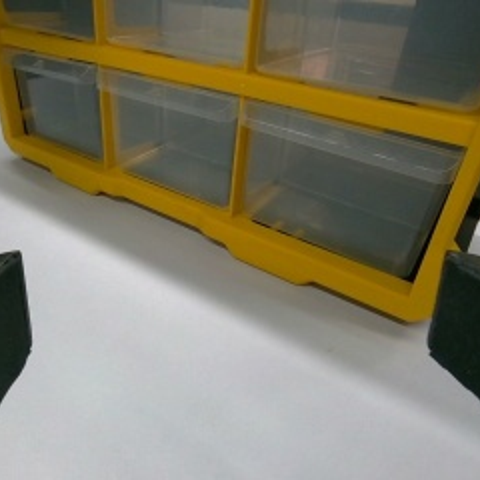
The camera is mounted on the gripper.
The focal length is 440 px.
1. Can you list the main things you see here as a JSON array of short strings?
["yellow frame", "clear plastic drawers", "white surface", "dark gripper fingers"]
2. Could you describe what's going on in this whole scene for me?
A yellow storage cabinet with clear plastic drawers sits on a plain white surface, tilted in the camera's view. The drawers in the bottom row look empty. Two dark gripper fingers show at the left and right edges of the photo.
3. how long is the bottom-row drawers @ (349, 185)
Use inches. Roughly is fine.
Based on the photo, the length of the bottom-row drawers @ (349, 185) is estimated at 4 inches.
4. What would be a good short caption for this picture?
Gripper facing a yellow drawer cabinet
